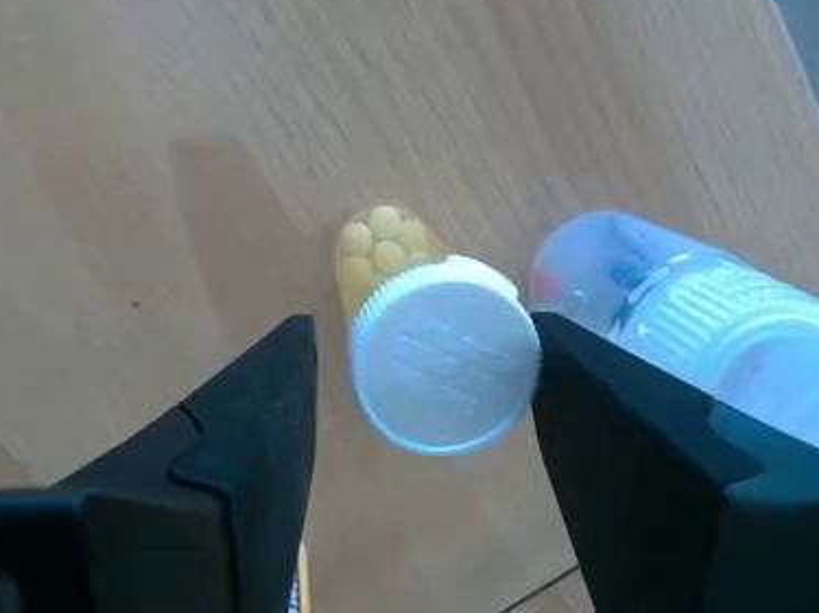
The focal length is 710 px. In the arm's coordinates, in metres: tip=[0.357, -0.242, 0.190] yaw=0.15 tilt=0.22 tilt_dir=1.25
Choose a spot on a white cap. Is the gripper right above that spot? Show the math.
White cap: at (446, 343)
Spot straight below the gripper: (434, 342)
Gap right in the image ≈ -0.001 m
Gap up in the image ≈ 0.004 m
Image right, in the arm's axes = (cos(yaw), sin(yaw)) = (cos(0.15), sin(0.15)) = (0.989, 0.149)
Image up, in the arm's axes = (-sin(yaw), cos(yaw)) = (-0.149, 0.989)
Move = gap right · image right + gap up · image up = -0.001 · (0.989, 0.149) + 0.004 · (-0.149, 0.989) = (-0.002, 0.004) m
Target = tip + move = (0.357, -0.242) + (-0.002, 0.004) = (0.355, -0.238) m
Distance to move = √((-0.002)² + 0.004²) = 0.004 m
Lined up (within 0.02 m)? 0.004 < 0.02, so yes
